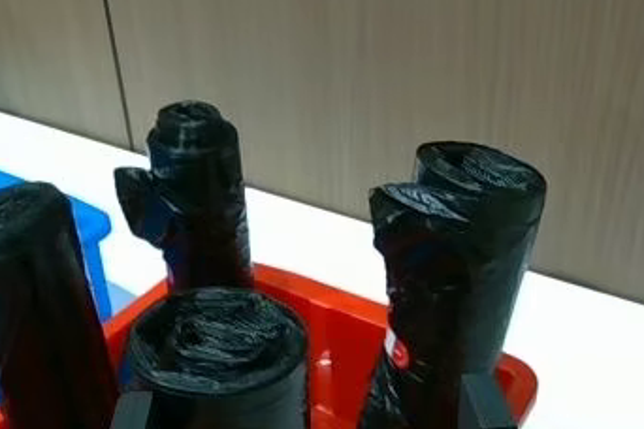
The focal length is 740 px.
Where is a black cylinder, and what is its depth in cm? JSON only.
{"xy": [185, 206], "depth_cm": 30.3}
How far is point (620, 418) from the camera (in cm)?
36.2
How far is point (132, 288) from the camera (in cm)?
48.9
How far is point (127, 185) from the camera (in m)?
0.311
